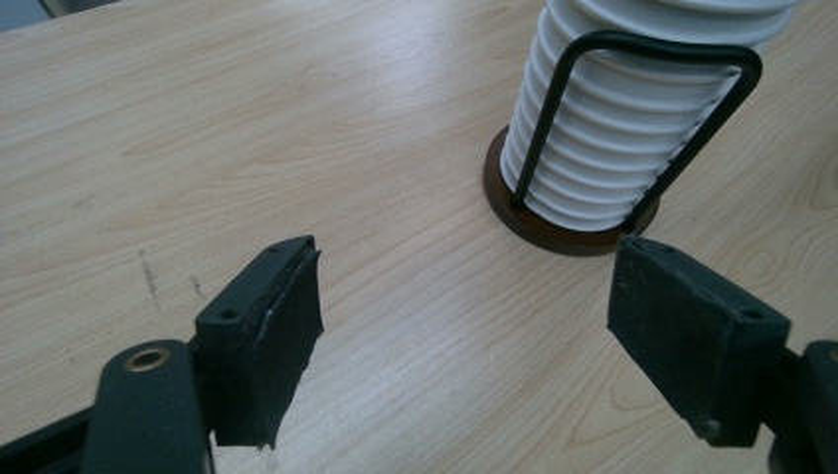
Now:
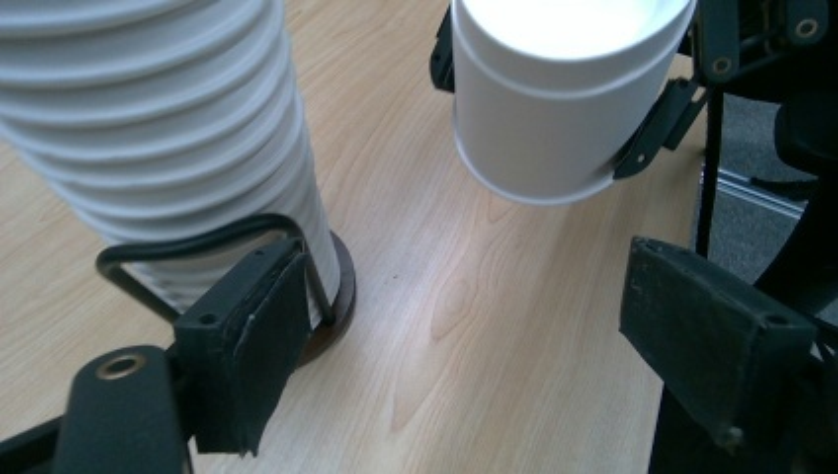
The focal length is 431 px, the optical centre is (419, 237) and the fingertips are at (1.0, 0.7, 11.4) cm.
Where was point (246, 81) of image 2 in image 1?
out of view
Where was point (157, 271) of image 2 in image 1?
[589, 80]
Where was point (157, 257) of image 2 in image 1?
[638, 50]
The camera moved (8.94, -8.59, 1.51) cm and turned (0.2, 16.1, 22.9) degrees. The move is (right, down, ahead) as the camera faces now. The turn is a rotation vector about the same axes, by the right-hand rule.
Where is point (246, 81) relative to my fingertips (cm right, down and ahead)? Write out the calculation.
Match in image 1: out of view, so can't triangulate
Estimated depth ~ 12.0 cm
Right of the camera = (x - centre x) * depth / focal length = (246 - 419) * 12.0 / 431 = -4.8 cm
Down from the camera = (y - centre y) * depth / focal length = (81 - 237) * 12.0 / 431 = -4.3 cm
Offset = (right, down, depth) - fingertips = (-4.8, -4.3, 12.0) - (1.0, 0.7, 11.4) = (-5.8, -5.0, 0.6) cm
Is that point where the fingertips would close? no
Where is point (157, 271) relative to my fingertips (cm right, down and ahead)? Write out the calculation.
Match in image 1: (589, 80)
Lens distortion: small
With the camera's turn undone = (589, 80) rotated by (-0.2, -16.1, -22.9) degrees = (394, 61)
Shift in x = 394 - 157 = 237 px
Pixels from centre = 394 - 419 = -25 px
Depth = (focal length * move right - pixels from centre * move ahead) / shift = (431 * 8.94 - (-25) * 1.51) / 237 = (3853.14 - (-37.75)) / 237 = 3890.89 / 237 = 16.4 cm
Right of the camera = (x - centre x) * depth / focal length = (157 - 419) * 16.4 / 431 = -10.0 cm
Down from the camera = (y - centre y) * depth / focal length = (271 - 237) * 16.4 / 431 = 1.3 cm
Offset = (right, down, depth) - fingertips = (-10.0, 1.3, 16.4) - (1.0, 0.7, 11.4) = (-11.0, 0.6, 5.0) cm
Is that point where the fingertips would close? no
